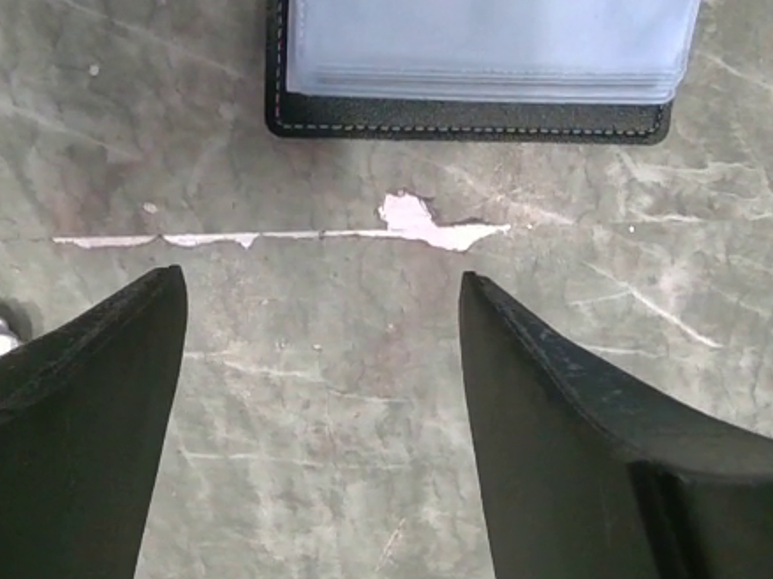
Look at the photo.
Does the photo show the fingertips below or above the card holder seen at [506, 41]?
In the photo, the fingertips are below the card holder seen at [506, 41].
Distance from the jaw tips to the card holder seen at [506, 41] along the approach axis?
Measured along the approach axis, the fingertips are short of the card holder seen at [506, 41] by 61 mm.
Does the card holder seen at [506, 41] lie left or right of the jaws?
To grasp the card holder seen at [506, 41], the jaws have to slide right.
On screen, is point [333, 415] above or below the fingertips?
In the picture, point [333, 415] is below the fingertips.
